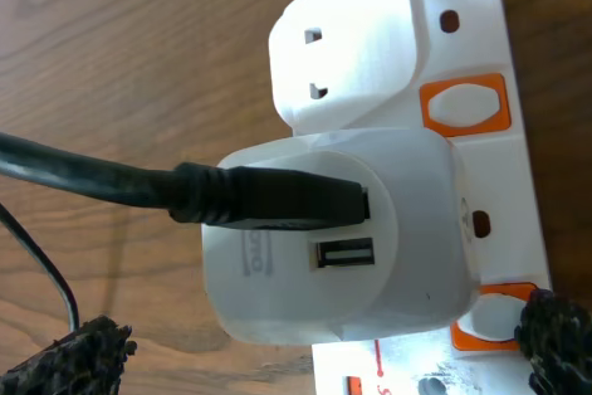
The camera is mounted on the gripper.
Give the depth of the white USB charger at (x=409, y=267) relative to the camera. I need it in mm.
78 mm
